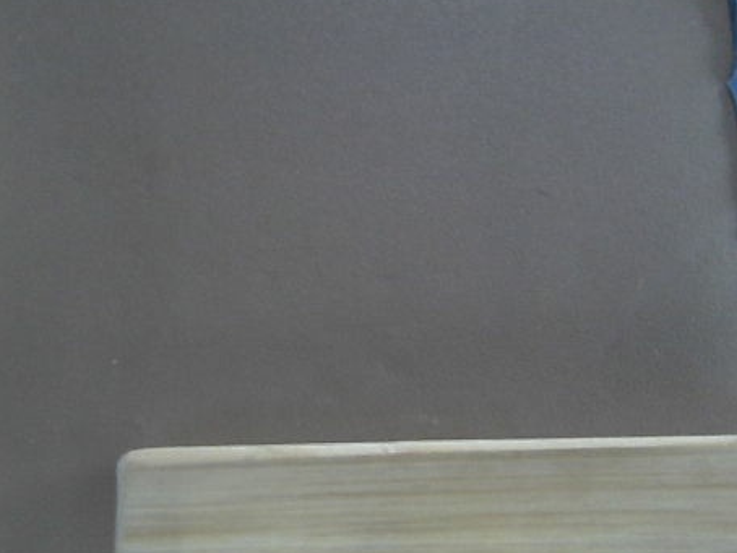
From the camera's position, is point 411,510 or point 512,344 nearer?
point 411,510

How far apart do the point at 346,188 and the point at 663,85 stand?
9.1 centimetres

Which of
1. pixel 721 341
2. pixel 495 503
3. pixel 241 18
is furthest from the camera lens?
pixel 241 18

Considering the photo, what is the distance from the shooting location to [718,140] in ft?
0.672

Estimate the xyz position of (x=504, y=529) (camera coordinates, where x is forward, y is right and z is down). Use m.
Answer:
(0.173, 0.031, 0.058)

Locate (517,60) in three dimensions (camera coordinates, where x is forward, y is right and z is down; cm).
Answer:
(21.1, 4.1, -6.0)

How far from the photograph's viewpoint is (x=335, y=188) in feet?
0.676

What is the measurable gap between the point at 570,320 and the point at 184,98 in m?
0.123

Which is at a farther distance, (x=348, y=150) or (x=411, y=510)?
(x=348, y=150)

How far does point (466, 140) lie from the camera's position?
0.207 meters

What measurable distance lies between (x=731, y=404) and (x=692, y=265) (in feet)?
0.121

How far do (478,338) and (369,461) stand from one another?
4.5cm

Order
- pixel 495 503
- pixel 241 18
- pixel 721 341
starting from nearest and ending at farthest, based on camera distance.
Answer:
pixel 495 503
pixel 721 341
pixel 241 18

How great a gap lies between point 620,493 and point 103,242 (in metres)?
0.147

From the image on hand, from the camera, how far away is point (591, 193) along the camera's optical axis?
203mm

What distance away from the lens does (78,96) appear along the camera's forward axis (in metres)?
0.213

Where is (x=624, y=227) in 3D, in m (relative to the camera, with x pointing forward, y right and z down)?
(0.202, 0.068, -0.013)

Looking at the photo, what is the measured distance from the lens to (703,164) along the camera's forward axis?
204 mm

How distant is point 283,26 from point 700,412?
153 mm

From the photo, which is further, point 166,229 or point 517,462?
point 166,229

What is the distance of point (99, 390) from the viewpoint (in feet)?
0.649

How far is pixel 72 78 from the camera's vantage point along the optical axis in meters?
0.214

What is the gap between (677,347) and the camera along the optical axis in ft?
0.641
